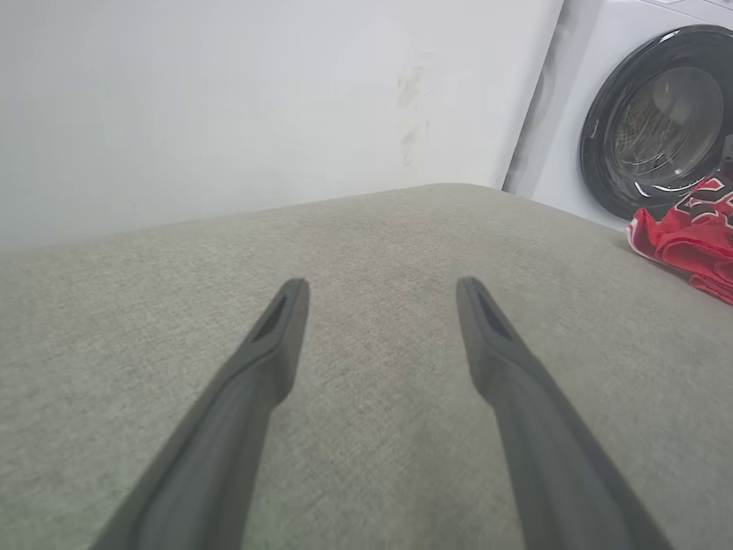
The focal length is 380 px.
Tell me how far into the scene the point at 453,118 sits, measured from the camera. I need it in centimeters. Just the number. 78.8
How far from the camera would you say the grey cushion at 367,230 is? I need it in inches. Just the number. 11.9
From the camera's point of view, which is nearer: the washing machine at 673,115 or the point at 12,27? point at 12,27
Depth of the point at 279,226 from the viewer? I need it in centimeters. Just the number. 29.1
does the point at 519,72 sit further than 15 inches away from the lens yes
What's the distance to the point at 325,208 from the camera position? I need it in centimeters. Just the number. 33.5
